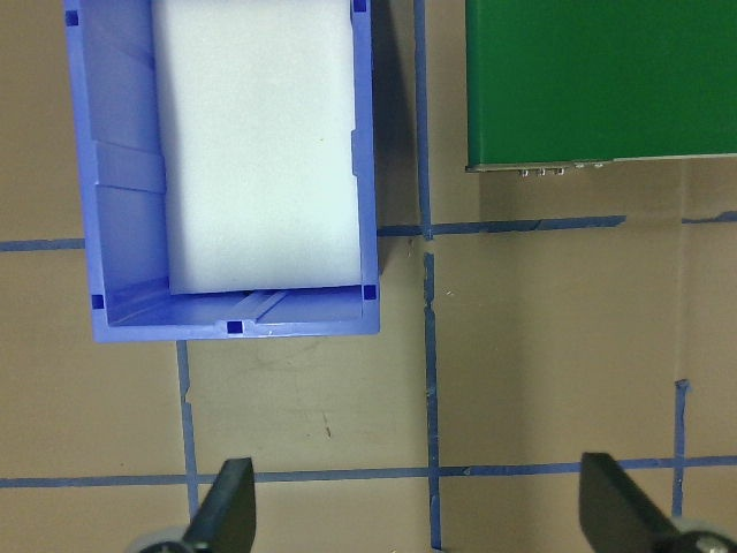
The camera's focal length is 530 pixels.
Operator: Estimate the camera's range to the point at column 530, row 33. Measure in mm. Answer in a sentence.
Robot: It's roughly 407 mm from the lens.
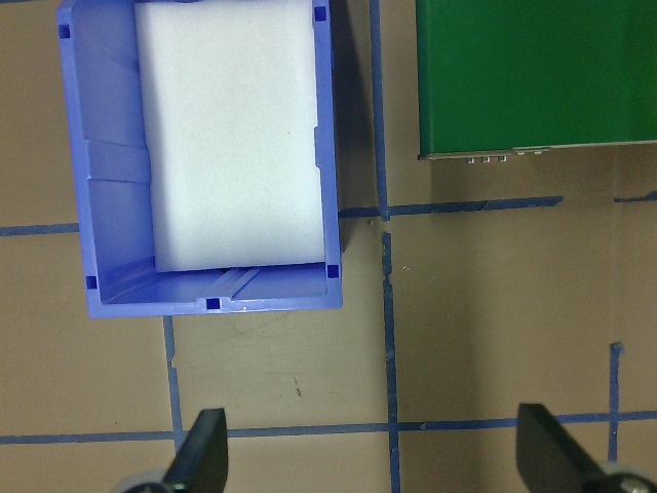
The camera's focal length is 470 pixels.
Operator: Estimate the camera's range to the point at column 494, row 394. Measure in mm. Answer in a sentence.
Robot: It's roughly 516 mm from the lens.
